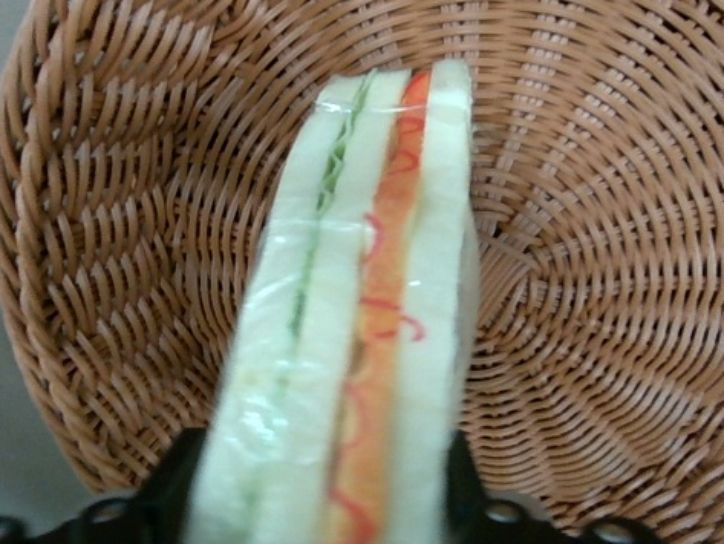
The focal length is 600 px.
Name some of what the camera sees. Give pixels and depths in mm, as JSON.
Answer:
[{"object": "sandwich", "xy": [358, 348], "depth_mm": 134}]

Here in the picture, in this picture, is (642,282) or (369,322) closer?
(369,322)

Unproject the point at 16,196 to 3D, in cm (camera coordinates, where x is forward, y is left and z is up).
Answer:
(17.1, 10.0, 2.2)

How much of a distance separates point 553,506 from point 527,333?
0.249 feet

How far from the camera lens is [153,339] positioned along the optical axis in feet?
0.724

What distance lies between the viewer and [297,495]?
0.415ft

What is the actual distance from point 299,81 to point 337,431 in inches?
4.61

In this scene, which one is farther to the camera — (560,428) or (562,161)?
(560,428)

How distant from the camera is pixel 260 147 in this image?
0.202 m

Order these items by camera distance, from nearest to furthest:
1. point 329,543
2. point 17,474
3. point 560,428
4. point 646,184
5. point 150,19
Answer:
point 329,543, point 150,19, point 646,184, point 560,428, point 17,474

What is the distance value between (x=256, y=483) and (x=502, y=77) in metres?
0.141

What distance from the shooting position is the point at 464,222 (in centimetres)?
14.8

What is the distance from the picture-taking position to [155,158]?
20.3cm

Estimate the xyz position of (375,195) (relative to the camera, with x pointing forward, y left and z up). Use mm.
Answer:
(149, -4, 19)

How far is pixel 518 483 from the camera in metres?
0.233

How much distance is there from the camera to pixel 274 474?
12.8 cm

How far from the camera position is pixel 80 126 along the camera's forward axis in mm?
175

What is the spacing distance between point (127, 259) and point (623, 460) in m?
0.199
